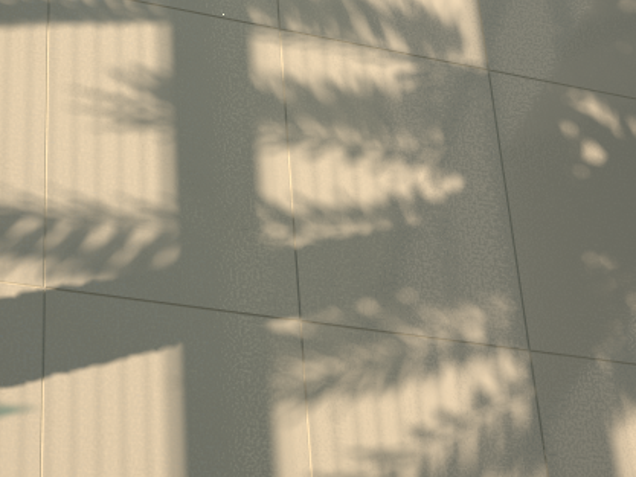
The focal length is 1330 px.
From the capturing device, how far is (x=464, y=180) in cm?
476

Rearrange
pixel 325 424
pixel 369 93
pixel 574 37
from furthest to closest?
pixel 574 37 > pixel 369 93 > pixel 325 424

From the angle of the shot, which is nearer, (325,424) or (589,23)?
(325,424)

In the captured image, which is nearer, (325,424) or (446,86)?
(325,424)

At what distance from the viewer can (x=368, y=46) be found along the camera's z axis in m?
4.89

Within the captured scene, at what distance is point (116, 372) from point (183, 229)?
1.85 ft

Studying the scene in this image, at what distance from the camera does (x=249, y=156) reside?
14.5 feet

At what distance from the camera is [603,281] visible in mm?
4785

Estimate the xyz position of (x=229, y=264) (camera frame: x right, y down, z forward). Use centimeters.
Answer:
(-28, 8, 418)

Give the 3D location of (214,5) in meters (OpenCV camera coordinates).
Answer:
(-0.36, -0.79, 4.68)

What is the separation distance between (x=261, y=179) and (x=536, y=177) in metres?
1.07

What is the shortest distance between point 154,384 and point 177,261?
1.43 ft

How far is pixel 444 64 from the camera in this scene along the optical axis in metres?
4.99

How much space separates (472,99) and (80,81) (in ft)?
4.81

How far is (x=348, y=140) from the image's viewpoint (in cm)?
463

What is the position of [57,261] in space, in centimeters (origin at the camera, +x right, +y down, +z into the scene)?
(-78, 7, 393)

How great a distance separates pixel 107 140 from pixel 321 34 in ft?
3.22

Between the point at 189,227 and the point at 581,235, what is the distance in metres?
1.48

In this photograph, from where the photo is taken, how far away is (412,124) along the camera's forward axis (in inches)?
188

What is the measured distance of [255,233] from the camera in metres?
4.28

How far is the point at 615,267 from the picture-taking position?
4.84m

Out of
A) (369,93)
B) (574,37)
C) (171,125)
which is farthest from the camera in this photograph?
(574,37)

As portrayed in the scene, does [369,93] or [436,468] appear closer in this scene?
[436,468]
